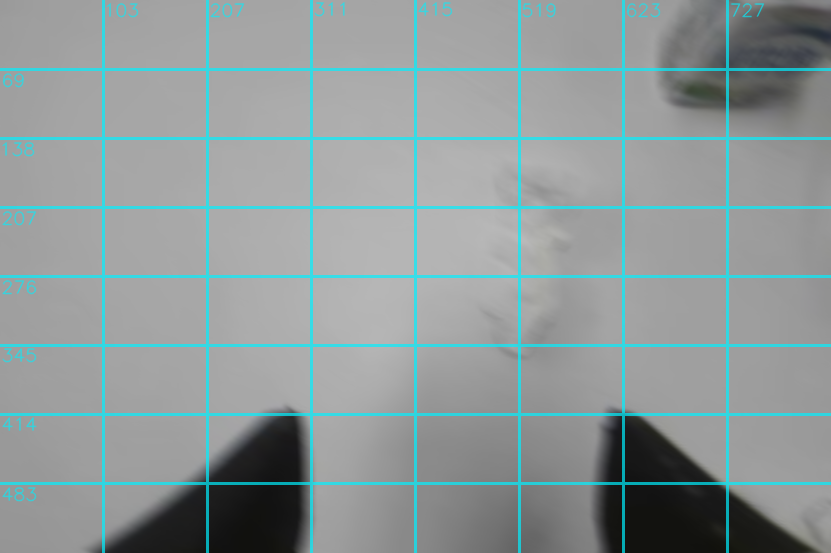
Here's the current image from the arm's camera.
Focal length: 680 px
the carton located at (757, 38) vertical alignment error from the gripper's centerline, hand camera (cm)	6.3 up
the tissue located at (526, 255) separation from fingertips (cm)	23.8
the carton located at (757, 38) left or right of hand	right
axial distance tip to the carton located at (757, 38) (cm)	23.2
